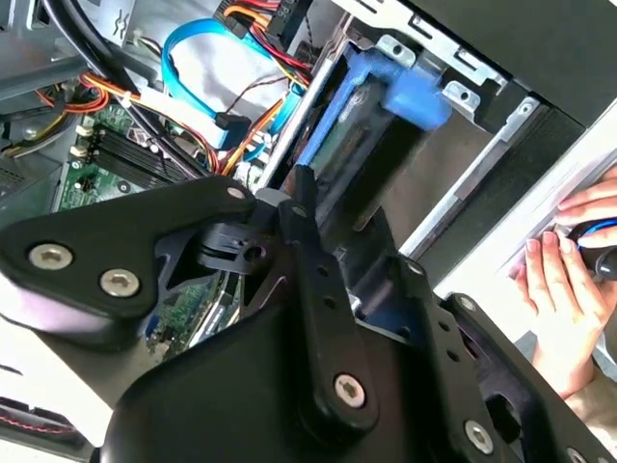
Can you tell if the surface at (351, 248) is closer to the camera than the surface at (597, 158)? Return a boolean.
True
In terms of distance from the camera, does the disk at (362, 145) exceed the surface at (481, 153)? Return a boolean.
False
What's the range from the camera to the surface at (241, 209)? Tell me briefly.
The surface at (241, 209) is at a depth of 0.106 meters.
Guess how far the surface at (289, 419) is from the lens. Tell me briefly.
The surface at (289, 419) is at a depth of 0.063 meters.
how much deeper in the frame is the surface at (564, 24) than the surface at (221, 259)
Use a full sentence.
Along the viewing axis, the surface at (564, 24) lies beyond the surface at (221, 259) by 0.029 meters.
